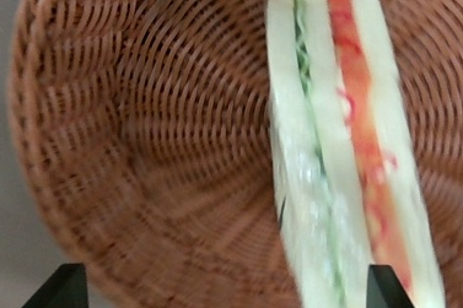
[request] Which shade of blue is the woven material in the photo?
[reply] It is brown, not blue.
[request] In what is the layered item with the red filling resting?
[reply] A woven basket
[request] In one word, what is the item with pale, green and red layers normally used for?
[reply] Eating
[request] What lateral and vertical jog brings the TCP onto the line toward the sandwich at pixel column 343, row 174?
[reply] right by 4.1cm; up by 2.8cm
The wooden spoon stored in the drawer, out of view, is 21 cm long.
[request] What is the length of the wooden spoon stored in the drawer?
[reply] 21 cm
